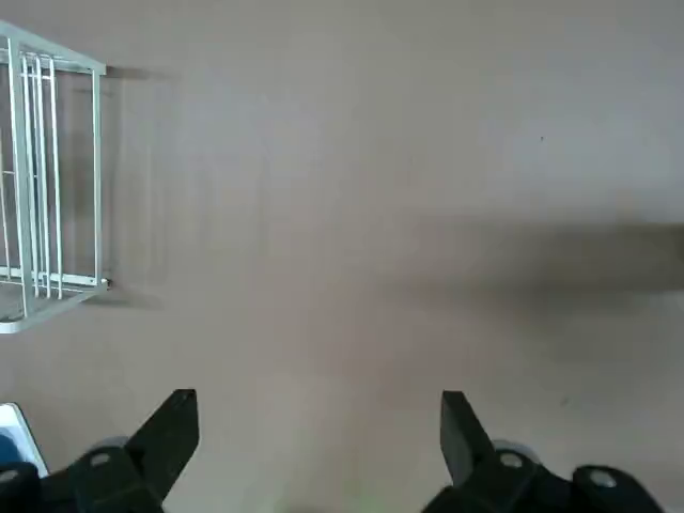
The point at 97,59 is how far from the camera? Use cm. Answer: 55.3 cm.
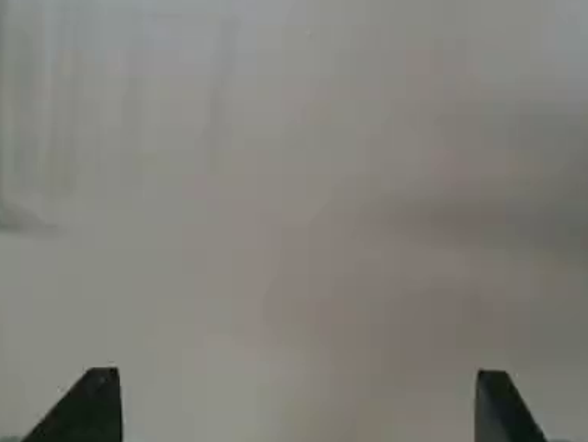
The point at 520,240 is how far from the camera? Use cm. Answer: 58.5 cm.
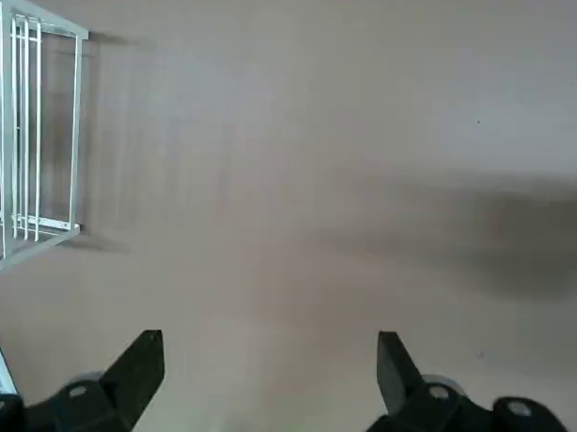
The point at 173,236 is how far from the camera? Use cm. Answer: 60.4 cm.
